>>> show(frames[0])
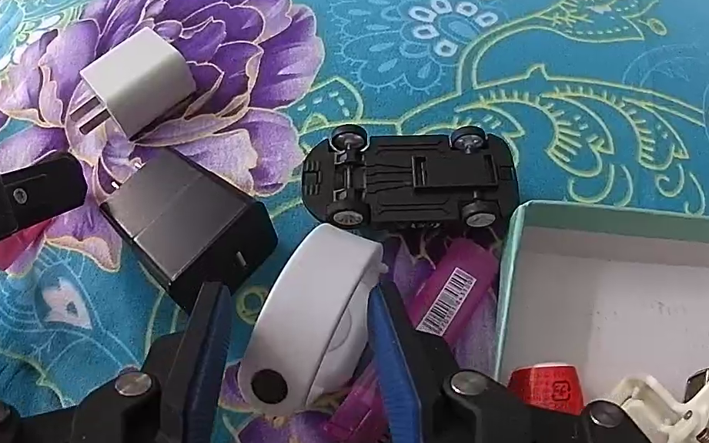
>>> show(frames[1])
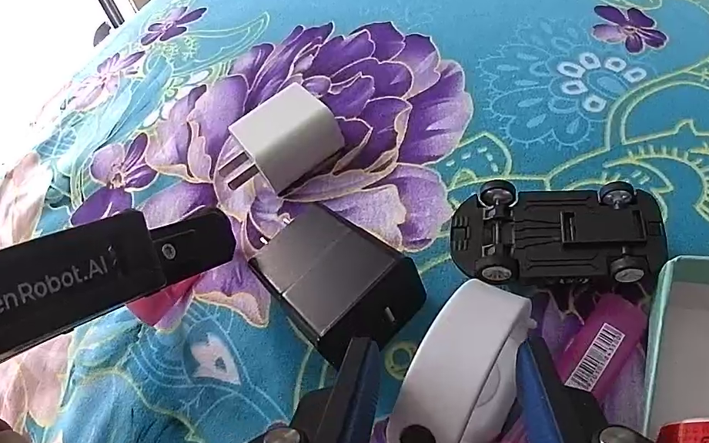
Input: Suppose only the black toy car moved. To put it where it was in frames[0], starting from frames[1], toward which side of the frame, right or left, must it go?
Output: Left
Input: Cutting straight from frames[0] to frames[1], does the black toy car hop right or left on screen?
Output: Right
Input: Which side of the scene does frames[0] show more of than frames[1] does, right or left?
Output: Right
